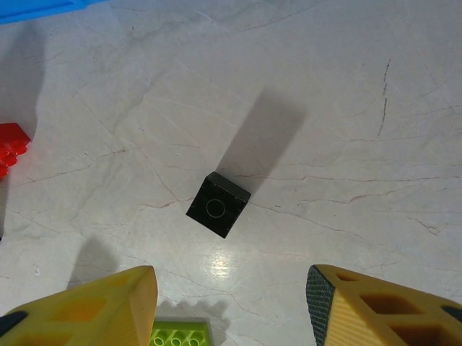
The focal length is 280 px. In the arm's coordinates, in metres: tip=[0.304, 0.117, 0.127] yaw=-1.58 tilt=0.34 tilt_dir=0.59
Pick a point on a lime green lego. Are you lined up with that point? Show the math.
Lime green lego: at (167, 333)
Going straight down, the gripper lands at: (262, 194)
Offset right in the picture: about -0.079 m
Offset up in the picture: about -0.125 m
Picture right, in the arm's axes = (cos(yaw), sin(yaw)) = (cos(-1.58), sin(-1.58)) = (-0.009, -1.000)
Picture up, in the arm's axes = (-sin(yaw), cos(yaw)) = (1.000, -0.009)
Move = offset right * picture right + offset up * picture up = -0.079 * (-0.009, -1.000) + (-0.125) * (1.000, -0.009) = (-0.124, 0.080) m
Target = tip + move = (0.304, 0.117) + (-0.124, 0.080) = (0.180, 0.197) m
Distance to move = sqrt((-0.124)^2 + 0.080^2) = 0.148 m
Lined up (within 0.02 m)? 0.148 >= 0.02, so no
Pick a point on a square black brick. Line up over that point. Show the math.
Square black brick: at (219, 203)
Going straight down, the gripper lands at: (262, 194)
Offset right in the picture: about -0.027 m
Offset up in the picture: about -0.001 m
Picture right, in the arm's axes = (cos(yaw), sin(yaw)) = (cos(-1.58), sin(-1.58)) = (-0.009, -1.000)
Picture up, in the arm's axes = (-sin(yaw), cos(yaw)) = (1.000, -0.009)
Move = offset right * picture right + offset up * picture up = -0.027 * (-0.009, -1.000) + (-0.001) * (1.000, -0.009) = (-0.001, 0.027) m
Target = tip + move = (0.304, 0.117) + (-0.001, 0.027) = (0.303, 0.144) m
Distance to move = sqrt((-0.001)^2 + 0.027^2) = 0.027 m
Lined up before moving (within 0.02 m)? 0.027 >= 0.02, so no
